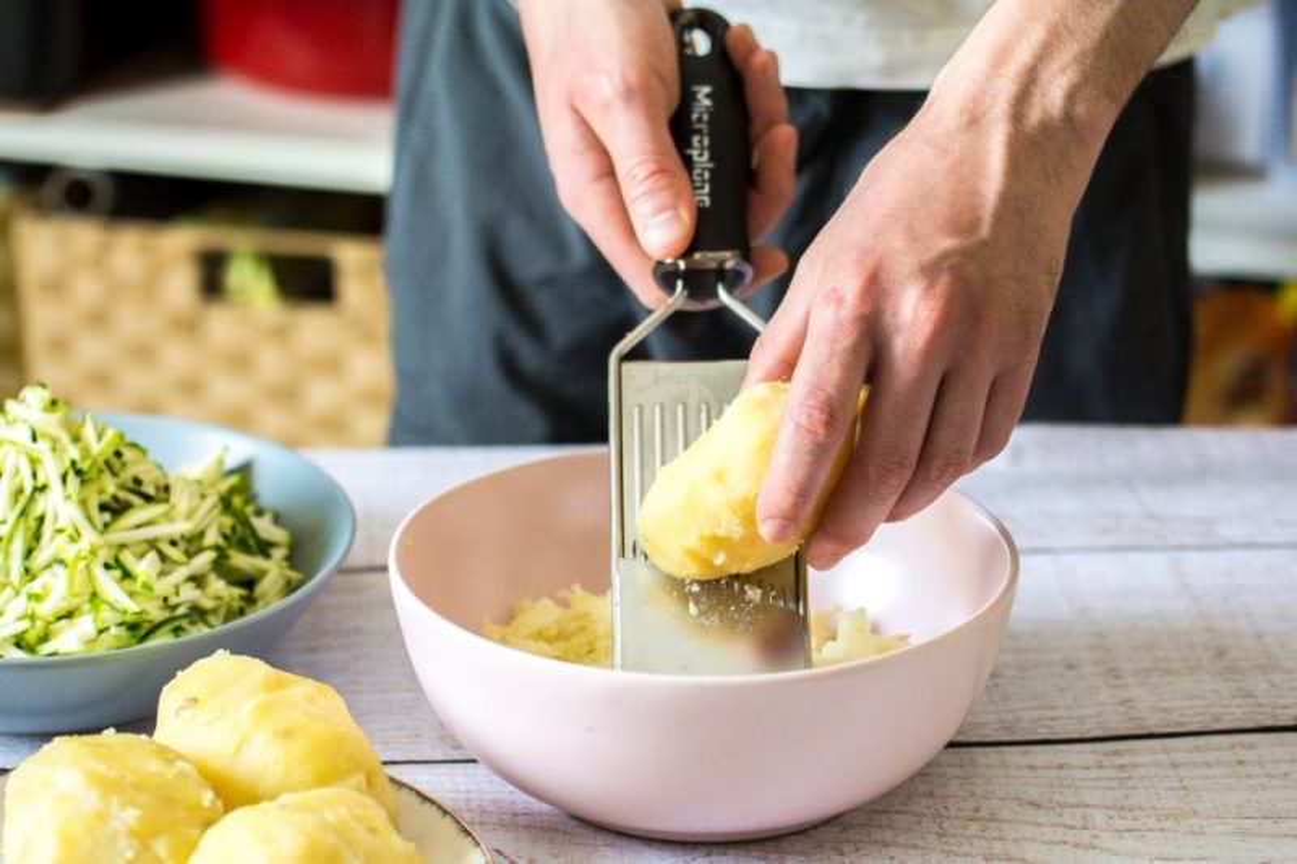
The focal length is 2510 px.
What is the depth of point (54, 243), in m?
1.959
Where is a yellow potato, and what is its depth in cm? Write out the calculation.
Position in the image: (266, 733)
Edges: (161, 697), (386, 775)
Size in the image = √((386 - 161)² + (775 - 697)²) = 238 px
True size ≈ 7.9 cm
Depth = focal length × true size / size in the image = 2510 × 7.9 / 238 = 83.3 cm
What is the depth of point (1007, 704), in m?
1.009
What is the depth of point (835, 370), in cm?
88.8
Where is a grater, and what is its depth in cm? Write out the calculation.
Position in the image: (696, 402)
Edges: (691, 670), (696, 8)
Size in the image = √((696 - 691)² + (670 - 8)²) = 662 px
True size ≈ 25.4 cm
Depth = focal length × true size / size in the image = 2510 × 25.4 / 662 = 96.3 cm
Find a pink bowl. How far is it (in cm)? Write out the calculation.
Position in the image: (691, 720)
Edges: (404, 637), (978, 691)
Size in the image = √((978 - 404)² + (691 - 637)²) = 577 px
True size ≈ 20.4 cm
Depth = focal length × true size / size in the image = 2510 × 20.4 / 577 = 88.7 cm
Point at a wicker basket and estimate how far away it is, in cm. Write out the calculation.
Position in the image: (195, 339)
Edges: (20, 287), (389, 372)
Size in the image = √((389 - 20)² + (372 - 287)²) = 379 px
True size ≈ 29.8 cm
Depth = focal length × true size / size in the image = 2510 × 29.8 / 379 = 197.4 cm
